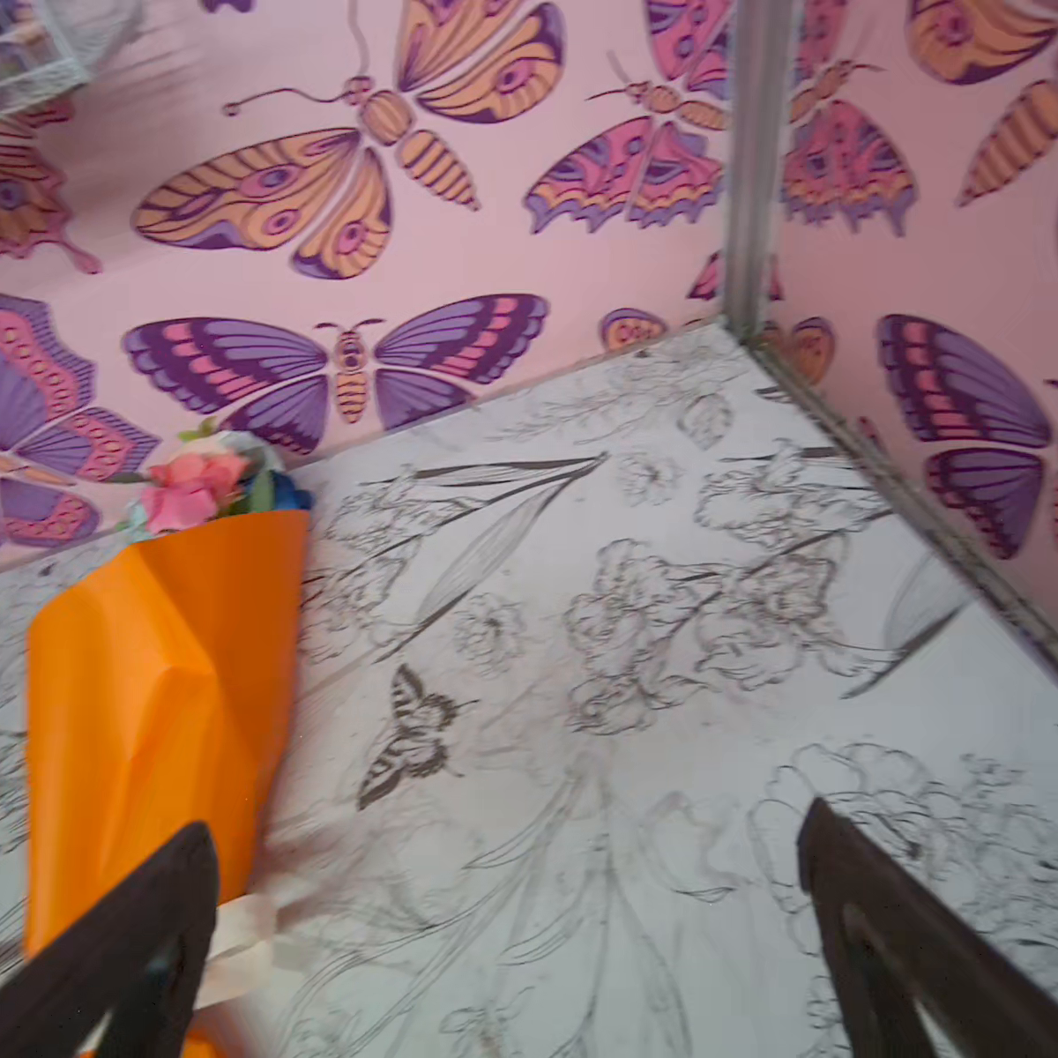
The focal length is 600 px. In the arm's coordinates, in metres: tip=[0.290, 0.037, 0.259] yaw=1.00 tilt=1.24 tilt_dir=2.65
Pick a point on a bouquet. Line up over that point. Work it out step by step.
Bouquet: pixel (156, 676)
Going straight down, the gripper lands at: (636, 1031)
Offset right in the image ≈ -0.228 m
Offset up in the image ≈ 0.138 m
Image right, in the arm's axes = (cos(yaw), sin(yaw)) = (cos(1.00), sin(1.00)) = (0.540, 0.841)
Image up, in the arm's axes = (-sin(yaw), cos(yaw)) = (-0.841, 0.540)
Move = offset right × image right + offset up × image up = -0.228 × (0.540, 0.841) + 0.138 × (-0.841, 0.540) = (-0.239, -0.117) m
New position = tip + move = (0.290, 0.037) + (-0.239, -0.117) = (0.051, -0.080) m
Length of the move = √((-0.239)² + (-0.117)²) = 0.266 m
Already lined up (within 0.02 m)? 0.266 ≥ 0.02, so no
